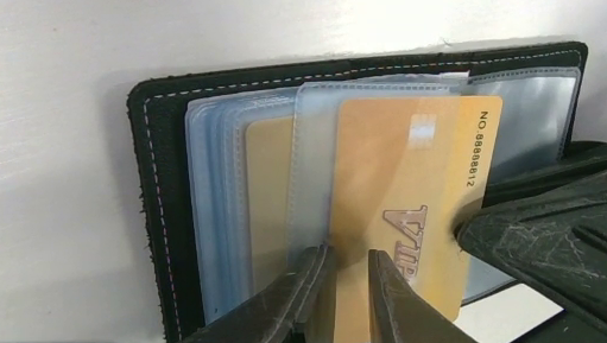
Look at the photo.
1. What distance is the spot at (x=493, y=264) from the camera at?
15.9 centimetres
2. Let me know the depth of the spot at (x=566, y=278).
15.4 centimetres
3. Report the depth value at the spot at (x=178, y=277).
14.2 centimetres
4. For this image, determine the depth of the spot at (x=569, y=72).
18.1 centimetres
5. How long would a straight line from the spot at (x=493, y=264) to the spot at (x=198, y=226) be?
9.2 centimetres
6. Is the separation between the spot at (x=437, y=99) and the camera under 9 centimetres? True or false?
false
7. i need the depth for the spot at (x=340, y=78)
14.5 centimetres
